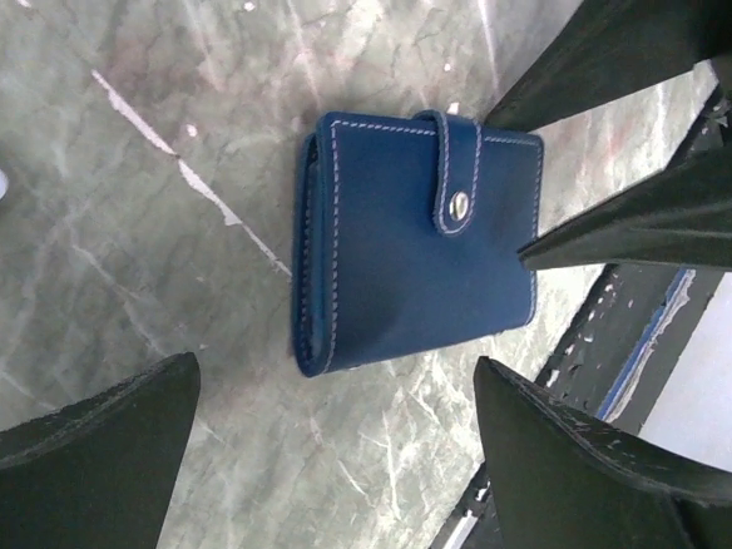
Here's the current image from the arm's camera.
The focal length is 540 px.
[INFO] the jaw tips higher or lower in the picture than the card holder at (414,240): Lower.
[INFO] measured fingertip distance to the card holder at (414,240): 5.1 cm.
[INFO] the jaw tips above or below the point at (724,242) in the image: Below.
